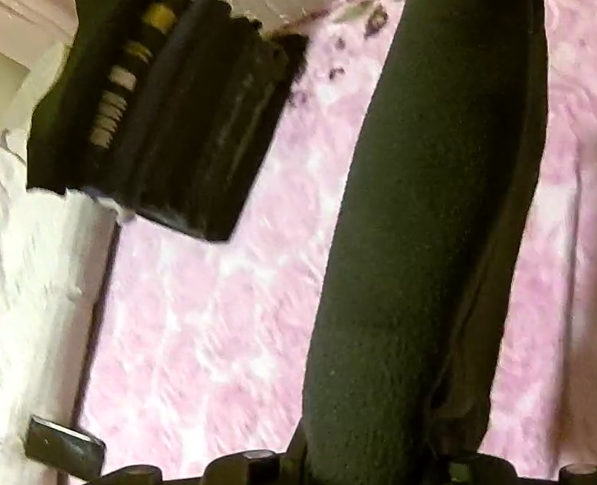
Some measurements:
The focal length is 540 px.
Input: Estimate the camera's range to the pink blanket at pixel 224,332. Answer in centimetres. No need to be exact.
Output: 71 cm
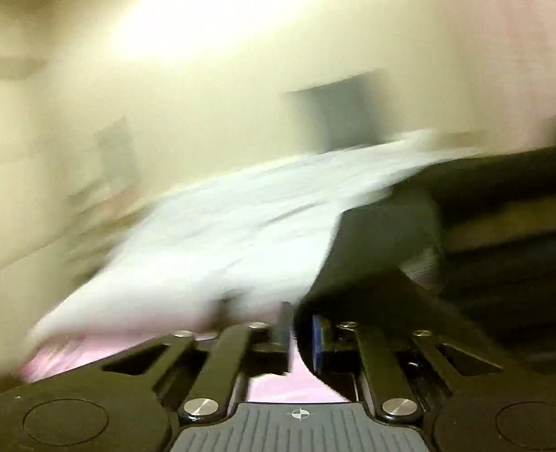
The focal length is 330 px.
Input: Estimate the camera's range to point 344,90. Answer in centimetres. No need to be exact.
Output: 163 cm
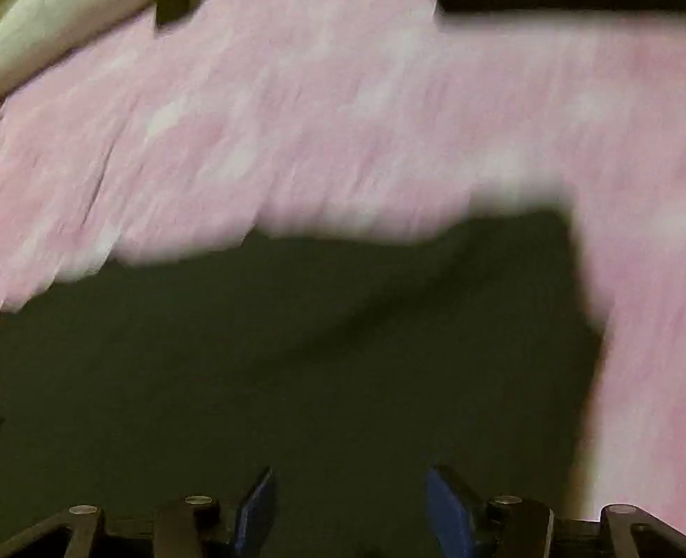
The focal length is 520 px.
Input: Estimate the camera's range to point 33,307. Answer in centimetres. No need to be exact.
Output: 41 cm
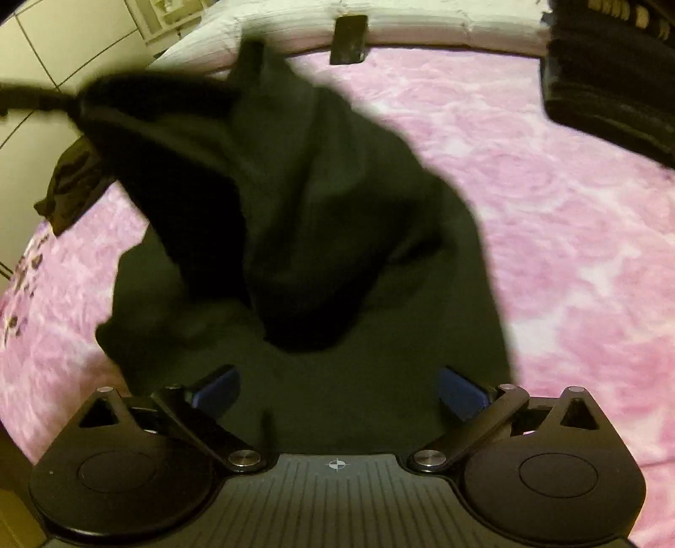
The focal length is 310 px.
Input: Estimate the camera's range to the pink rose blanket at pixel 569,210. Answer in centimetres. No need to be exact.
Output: 26 cm
